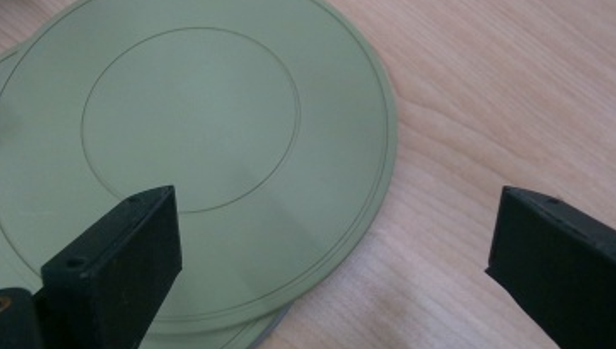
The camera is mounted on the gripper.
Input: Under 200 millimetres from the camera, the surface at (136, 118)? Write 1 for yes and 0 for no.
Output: 1
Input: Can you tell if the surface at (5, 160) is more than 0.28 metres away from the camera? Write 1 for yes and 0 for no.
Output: 0
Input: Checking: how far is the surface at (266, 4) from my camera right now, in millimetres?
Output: 168 millimetres
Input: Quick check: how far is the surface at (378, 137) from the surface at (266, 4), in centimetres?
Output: 8.0 centimetres
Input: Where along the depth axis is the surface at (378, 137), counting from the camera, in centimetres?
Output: 15.1 centimetres
